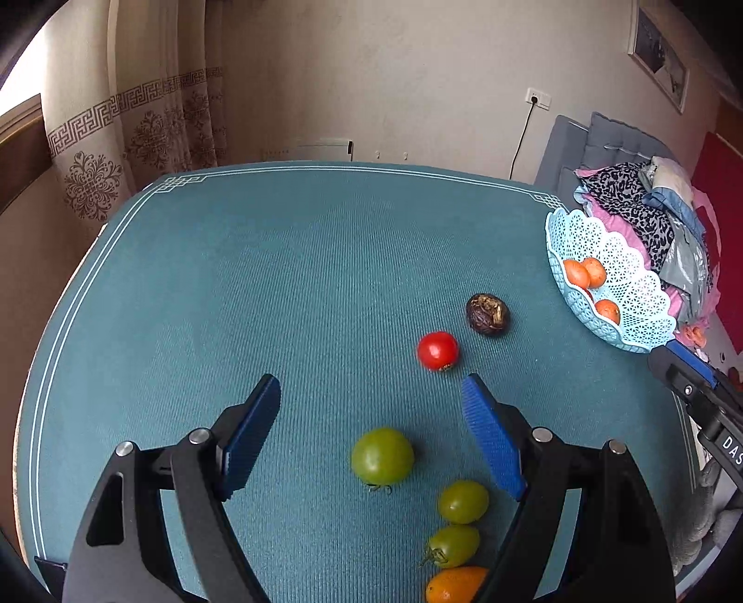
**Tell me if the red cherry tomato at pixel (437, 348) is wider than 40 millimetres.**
no

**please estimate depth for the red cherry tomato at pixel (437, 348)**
192 millimetres

